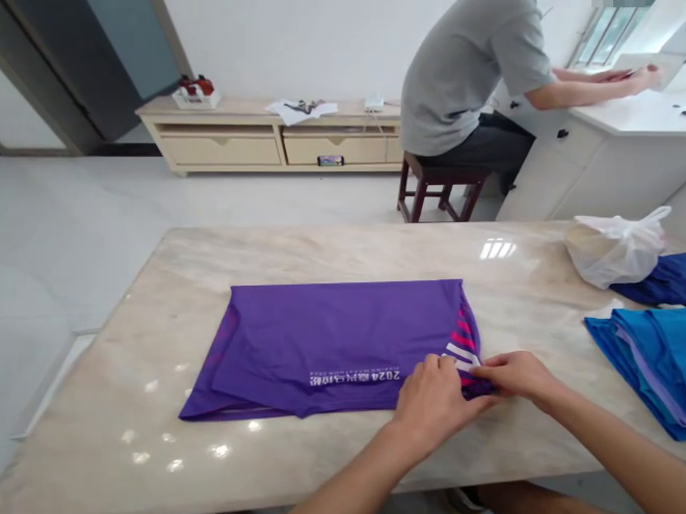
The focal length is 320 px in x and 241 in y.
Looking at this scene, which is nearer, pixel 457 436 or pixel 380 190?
pixel 457 436

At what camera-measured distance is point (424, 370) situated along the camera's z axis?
401mm

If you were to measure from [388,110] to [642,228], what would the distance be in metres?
1.602

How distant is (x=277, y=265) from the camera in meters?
0.736

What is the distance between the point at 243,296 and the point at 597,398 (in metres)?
0.648

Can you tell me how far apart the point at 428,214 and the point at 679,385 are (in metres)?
1.533

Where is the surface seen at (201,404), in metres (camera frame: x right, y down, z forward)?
(-0.200, 0.281, 0.466)

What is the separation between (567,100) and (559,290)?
712 mm

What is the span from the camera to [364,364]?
50.0 cm

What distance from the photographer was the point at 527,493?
42.1 centimetres

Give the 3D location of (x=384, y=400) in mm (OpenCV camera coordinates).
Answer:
(62, 283, 456)

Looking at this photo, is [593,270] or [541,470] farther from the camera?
[593,270]

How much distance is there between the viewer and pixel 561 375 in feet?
1.591

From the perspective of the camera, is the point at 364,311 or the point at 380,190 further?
the point at 380,190

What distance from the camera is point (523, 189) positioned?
1198 millimetres

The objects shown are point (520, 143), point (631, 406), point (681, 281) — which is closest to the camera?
point (631, 406)

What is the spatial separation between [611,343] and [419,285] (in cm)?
36.8

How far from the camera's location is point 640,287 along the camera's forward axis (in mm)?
607

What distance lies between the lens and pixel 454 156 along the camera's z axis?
118.7cm

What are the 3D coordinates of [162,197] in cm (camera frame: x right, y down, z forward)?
(-101.9, -44.3, 202.0)

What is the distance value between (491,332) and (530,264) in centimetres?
28.1

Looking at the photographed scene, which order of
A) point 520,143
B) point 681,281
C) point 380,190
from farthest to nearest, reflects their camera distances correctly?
point 380,190, point 520,143, point 681,281

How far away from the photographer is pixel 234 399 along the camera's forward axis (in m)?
0.470
